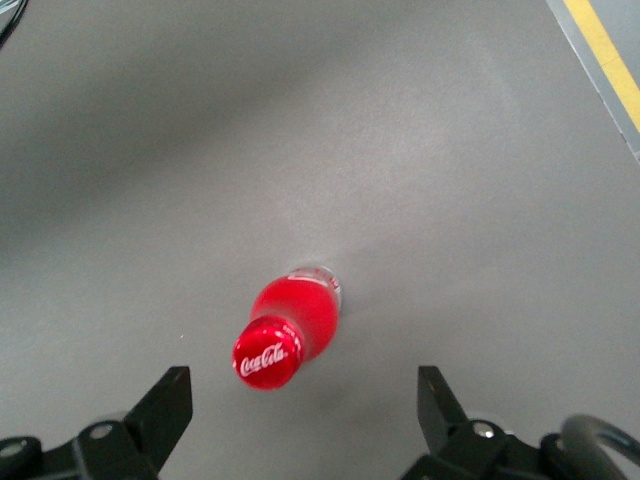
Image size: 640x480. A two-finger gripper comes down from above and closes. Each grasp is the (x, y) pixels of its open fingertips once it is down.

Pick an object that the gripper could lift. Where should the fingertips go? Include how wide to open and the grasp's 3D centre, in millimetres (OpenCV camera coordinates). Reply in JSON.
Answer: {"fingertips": [[244, 296], [329, 359]], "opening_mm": 50, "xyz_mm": [-18, 41, 182]}

